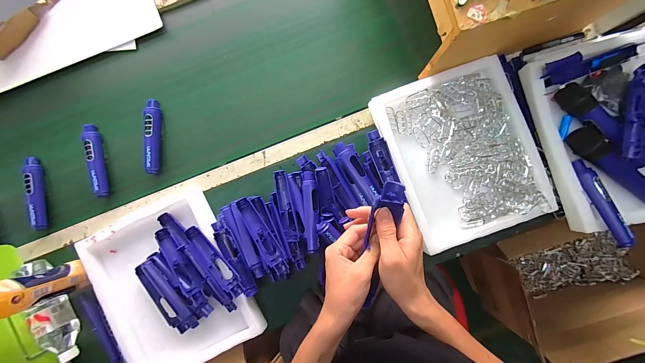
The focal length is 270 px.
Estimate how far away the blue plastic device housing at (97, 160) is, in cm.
62.8
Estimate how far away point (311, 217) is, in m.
0.570
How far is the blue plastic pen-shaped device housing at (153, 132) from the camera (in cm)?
62.4
